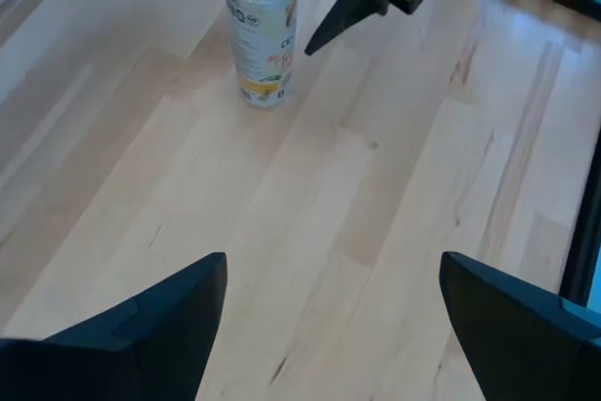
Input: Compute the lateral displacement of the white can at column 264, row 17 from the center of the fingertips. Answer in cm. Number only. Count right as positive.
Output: -3.5
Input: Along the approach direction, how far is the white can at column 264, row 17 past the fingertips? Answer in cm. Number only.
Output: 21.3
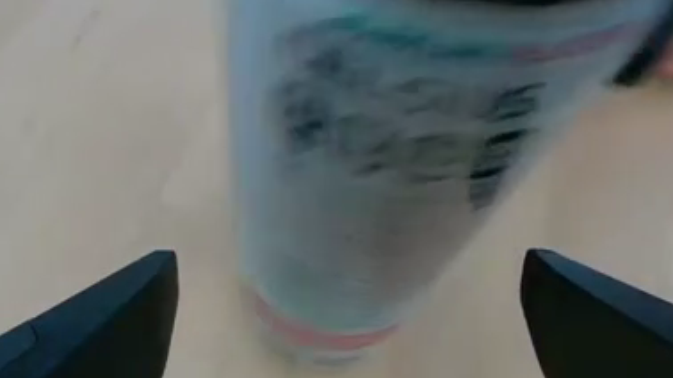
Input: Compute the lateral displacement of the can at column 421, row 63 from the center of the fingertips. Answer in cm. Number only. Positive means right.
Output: 0.6
